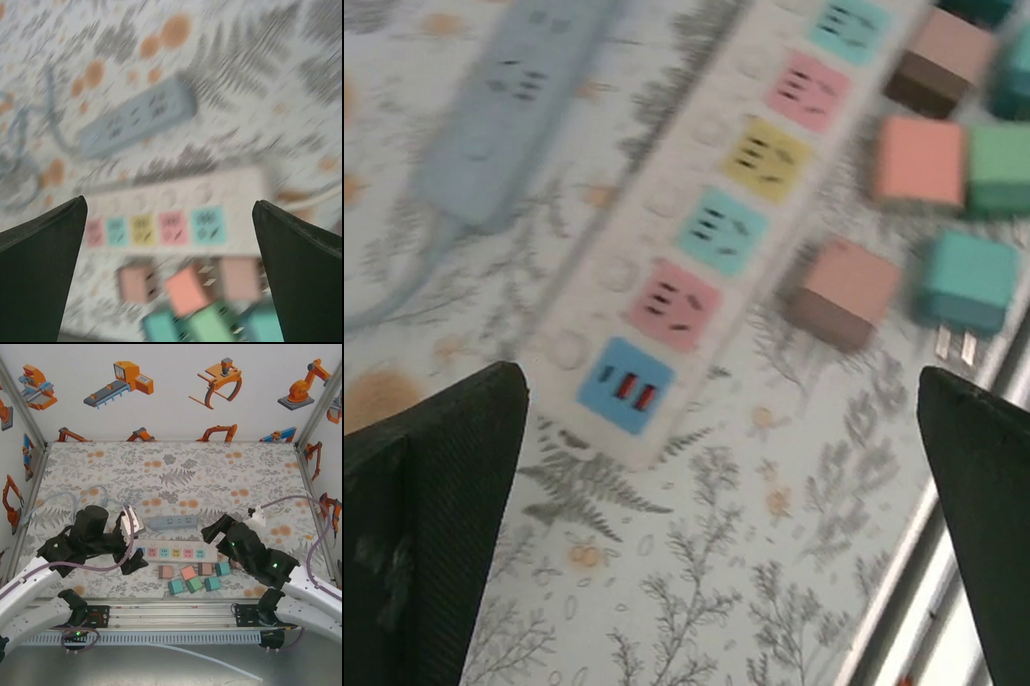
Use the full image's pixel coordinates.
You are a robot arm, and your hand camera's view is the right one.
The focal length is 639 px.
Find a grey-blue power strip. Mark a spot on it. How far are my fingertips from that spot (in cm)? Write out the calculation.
Where the fingertips would meet: pixel (718, 378), depth: about 14.9 cm
Grey-blue power strip: pixel (518, 75), depth: about 31.5 cm
Forward = object depth - fingertip depth = 31.5 - 14.9 = 16.6 cm
Right of the fingertips: about -9.8 cm
Down from the fingertips: about -12.9 cm
Distance = sqrt(forward^2 + right^2 + down^2) = sqrt(16.6^2 + (-9.8)^2 + (-12.9)^2) = 23.2 cm
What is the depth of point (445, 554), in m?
0.108
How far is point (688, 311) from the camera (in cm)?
29.5
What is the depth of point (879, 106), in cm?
34.6
